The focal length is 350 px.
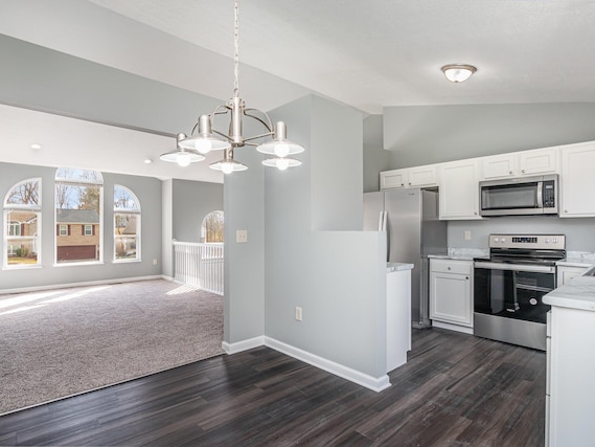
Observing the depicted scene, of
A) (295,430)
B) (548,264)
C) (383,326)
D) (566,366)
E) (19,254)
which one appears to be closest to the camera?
(566,366)

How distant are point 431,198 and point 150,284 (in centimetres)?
619

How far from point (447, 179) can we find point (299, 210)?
226 centimetres

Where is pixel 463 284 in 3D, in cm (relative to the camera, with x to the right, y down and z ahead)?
(192, 70, 399)

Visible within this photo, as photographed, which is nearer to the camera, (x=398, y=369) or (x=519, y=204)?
(x=398, y=369)

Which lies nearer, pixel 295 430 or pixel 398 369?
pixel 295 430

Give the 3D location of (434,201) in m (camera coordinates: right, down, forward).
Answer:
(1.76, -0.28, 4.45)

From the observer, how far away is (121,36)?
2.86 m

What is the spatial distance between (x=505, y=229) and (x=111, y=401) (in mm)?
4322

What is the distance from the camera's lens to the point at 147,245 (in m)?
8.39

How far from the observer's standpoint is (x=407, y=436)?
2032 mm

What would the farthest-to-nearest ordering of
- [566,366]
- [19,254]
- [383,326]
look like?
[19,254], [383,326], [566,366]

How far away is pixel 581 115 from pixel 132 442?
4954 mm

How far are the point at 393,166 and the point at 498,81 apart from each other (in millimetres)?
2208

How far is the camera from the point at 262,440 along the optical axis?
202cm

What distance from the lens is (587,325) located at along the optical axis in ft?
4.72

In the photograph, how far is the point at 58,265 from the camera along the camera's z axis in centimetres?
718

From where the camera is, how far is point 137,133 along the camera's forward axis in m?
5.56

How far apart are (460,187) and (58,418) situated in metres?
4.45

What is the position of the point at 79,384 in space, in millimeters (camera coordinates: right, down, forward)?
(-1698, 1258, 2752)

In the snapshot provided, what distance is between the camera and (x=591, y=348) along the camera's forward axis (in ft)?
4.70

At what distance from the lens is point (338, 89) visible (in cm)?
404

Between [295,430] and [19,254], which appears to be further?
[19,254]
